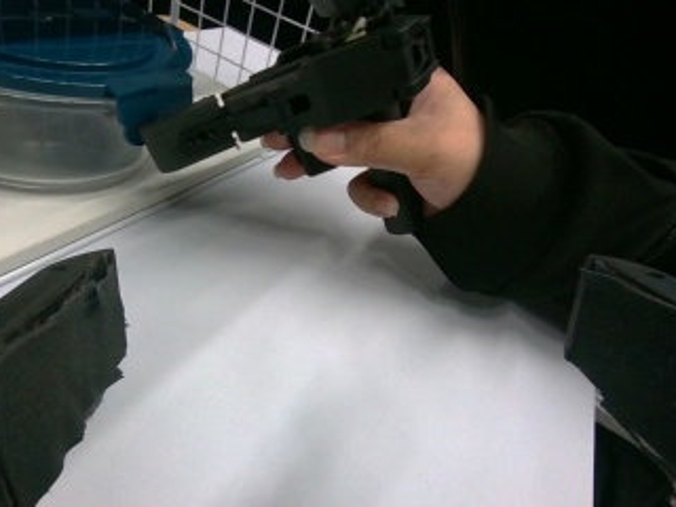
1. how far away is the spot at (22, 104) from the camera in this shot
0.191 m
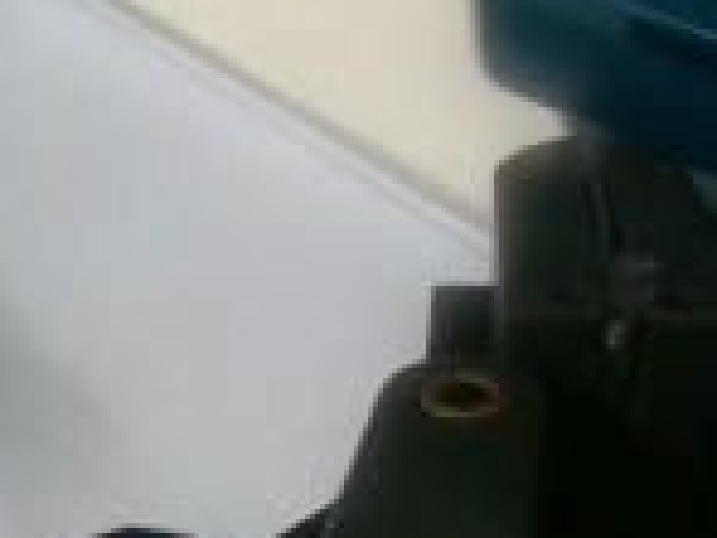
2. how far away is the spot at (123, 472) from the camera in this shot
0.178 m
